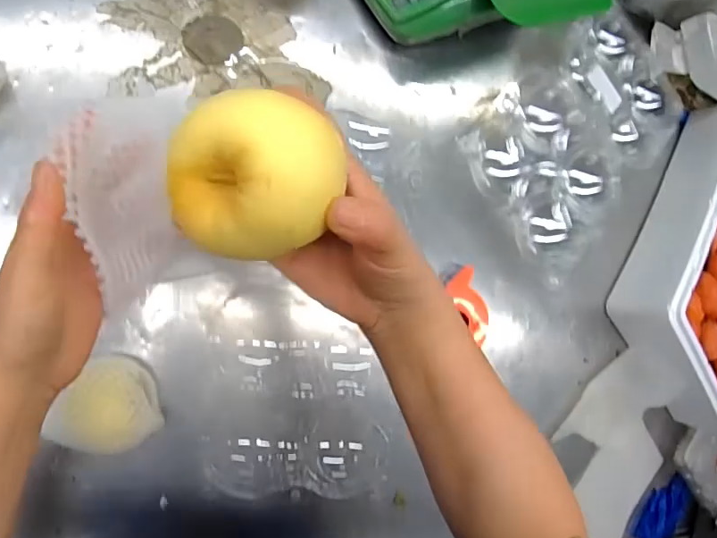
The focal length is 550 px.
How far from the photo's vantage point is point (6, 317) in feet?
0.691

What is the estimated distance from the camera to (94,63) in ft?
1.529

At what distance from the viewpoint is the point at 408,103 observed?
1.924 feet

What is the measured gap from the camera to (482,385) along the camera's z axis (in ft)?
1.021

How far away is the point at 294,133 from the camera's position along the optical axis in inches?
8.54

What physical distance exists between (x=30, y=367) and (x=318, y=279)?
16.0cm

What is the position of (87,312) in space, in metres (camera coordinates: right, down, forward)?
(-0.138, 0.020, 0.258)

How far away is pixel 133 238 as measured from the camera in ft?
0.984

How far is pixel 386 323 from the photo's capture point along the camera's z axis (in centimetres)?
31.4

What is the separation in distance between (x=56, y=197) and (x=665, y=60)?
874 millimetres

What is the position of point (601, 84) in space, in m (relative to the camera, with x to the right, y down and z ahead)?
(0.355, -0.265, 0.697)

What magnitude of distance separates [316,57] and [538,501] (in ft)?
1.490

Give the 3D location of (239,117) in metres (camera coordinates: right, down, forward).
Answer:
(-0.045, -0.061, 0.211)

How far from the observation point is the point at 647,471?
714 millimetres

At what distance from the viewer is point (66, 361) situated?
24.9cm

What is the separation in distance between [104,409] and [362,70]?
424 millimetres
